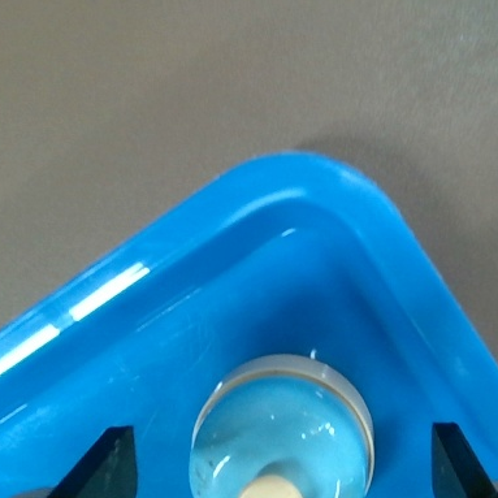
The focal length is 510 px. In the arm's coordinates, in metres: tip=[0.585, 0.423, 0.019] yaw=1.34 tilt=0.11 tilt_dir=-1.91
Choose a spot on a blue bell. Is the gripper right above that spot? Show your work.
Blue bell: pixel (284, 460)
Going straight down, the gripper lands at: (283, 433)
Error right in the image: about 0.002 m
Error up in the image: about -0.003 m
Image right, in the arm's axes = (cos(yaw), sin(yaw)) = (cos(1.34), sin(1.34)) = (0.229, 0.973)
Image up, in the arm's axes = (-sin(yaw), cos(yaw)) = (-0.973, 0.229)
Move = error right * image right + error up * image up = 0.002 * (0.229, 0.973) + (-0.003) * (-0.973, 0.229) = (0.003, 0.001) m
New position = tip + move = (0.585, 0.423) + (0.003, 0.001) = (0.588, 0.424) m
Distance to move = sqrt(0.003^2 + 0.001^2) = 0.003 m
Lined up (within 0.02 m)? 0.003 < 0.02, so yes
